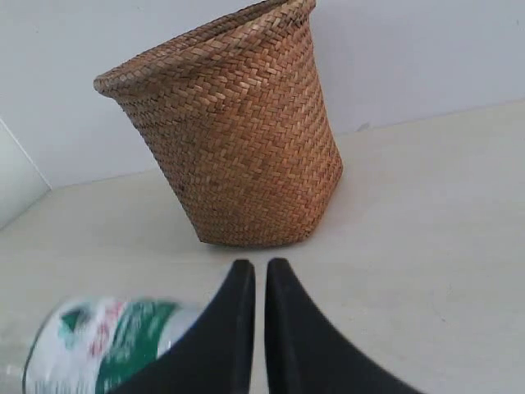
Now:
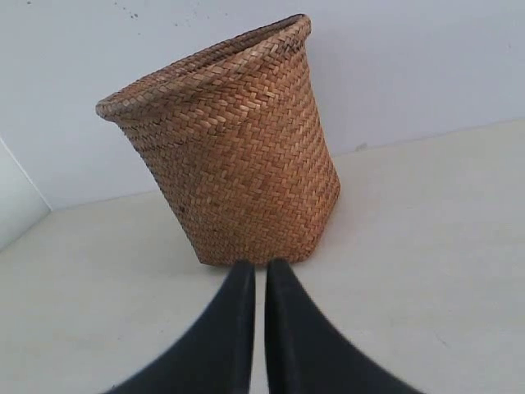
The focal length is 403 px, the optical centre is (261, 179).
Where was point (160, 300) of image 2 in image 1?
[159, 278]
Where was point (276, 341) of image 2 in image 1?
on the gripper
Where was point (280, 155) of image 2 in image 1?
[281, 134]
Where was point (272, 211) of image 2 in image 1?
[272, 191]
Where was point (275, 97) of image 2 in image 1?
[276, 74]
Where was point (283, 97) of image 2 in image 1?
[285, 74]
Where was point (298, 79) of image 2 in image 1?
[301, 55]
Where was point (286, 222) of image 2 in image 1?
[286, 203]
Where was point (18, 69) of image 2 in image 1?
[16, 43]
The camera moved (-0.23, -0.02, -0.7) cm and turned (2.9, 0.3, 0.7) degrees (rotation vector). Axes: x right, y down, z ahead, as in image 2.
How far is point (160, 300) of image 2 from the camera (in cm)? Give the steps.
Match in image 1: (159, 278)
Lens distortion: small
Without the rotation = (159, 278) rotated by (-2.9, -0.3, -0.7) degrees = (157, 301)
Disparity in x = 157 - 160 = -3 px, too small to triangulate
Depth ≈ 50.2 cm
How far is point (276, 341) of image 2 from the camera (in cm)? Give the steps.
Match in image 1: it moves with the camera, so can't triangulate
Depth ≈ 8.3 cm
